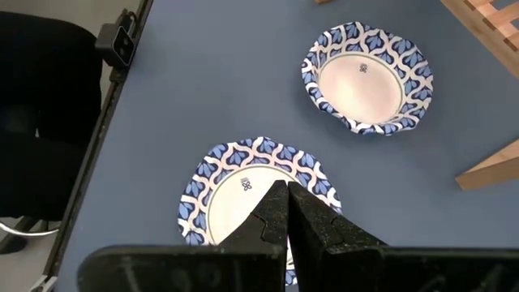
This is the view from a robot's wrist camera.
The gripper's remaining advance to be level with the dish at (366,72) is 0.304 m.
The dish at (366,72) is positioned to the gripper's right.
